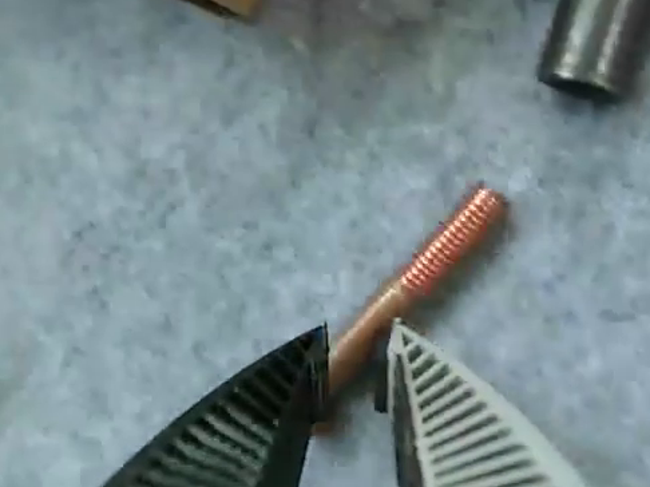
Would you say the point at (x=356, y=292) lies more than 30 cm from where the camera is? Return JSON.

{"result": false}

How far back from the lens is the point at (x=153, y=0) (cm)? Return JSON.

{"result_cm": 16.1}

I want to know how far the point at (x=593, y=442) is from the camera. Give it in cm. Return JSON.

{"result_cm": 12.1}

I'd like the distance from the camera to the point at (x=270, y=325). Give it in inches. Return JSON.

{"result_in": 6.0}

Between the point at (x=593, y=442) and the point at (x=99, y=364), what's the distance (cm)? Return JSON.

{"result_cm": 13.0}

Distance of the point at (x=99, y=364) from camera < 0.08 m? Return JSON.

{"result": false}

